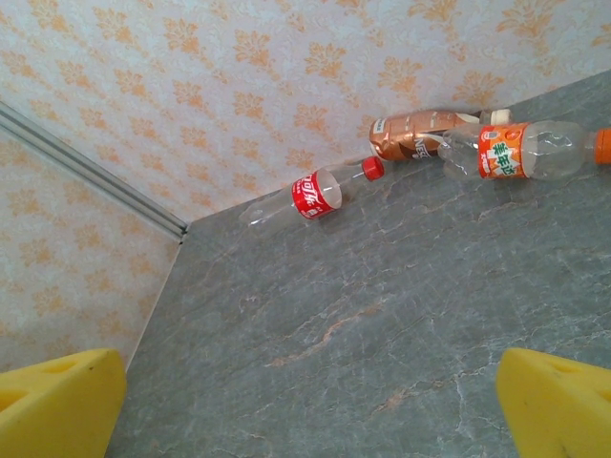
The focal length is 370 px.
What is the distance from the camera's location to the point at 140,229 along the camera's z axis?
2.798 ft

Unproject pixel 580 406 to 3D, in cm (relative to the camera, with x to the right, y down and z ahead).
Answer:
(4.9, 3.3, 6.7)

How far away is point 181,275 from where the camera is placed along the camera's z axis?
2.453 ft

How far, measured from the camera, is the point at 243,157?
65.5 cm

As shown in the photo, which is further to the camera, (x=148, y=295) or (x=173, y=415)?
(x=148, y=295)

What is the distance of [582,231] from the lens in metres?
0.323

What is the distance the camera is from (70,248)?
73.3 cm

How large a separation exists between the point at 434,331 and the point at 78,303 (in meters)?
0.684

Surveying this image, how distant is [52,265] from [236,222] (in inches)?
14.07

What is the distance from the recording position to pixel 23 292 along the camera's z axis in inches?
26.06

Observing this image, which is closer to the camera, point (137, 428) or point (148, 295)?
point (137, 428)

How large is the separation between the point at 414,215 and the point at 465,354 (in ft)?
0.581

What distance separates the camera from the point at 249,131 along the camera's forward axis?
596mm

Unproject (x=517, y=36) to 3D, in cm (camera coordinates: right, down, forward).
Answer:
(22.0, -20.0, 39.0)

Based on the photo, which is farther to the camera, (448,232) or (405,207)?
(405,207)

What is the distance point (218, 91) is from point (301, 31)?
0.539 feet

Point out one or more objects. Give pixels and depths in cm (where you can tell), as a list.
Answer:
- brown bottle (421, 135): 45.1 cm
- clear red-labelled bottle (315, 196)
- clear orange-labelled bottle (519, 154)

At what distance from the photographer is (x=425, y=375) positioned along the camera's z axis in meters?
0.342
